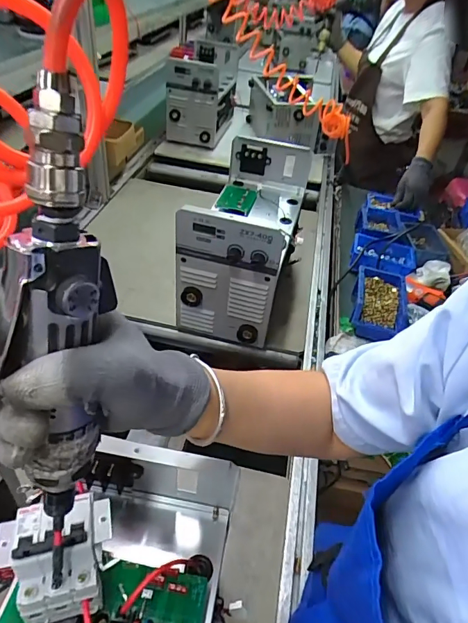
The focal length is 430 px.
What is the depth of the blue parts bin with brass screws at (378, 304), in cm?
91.6
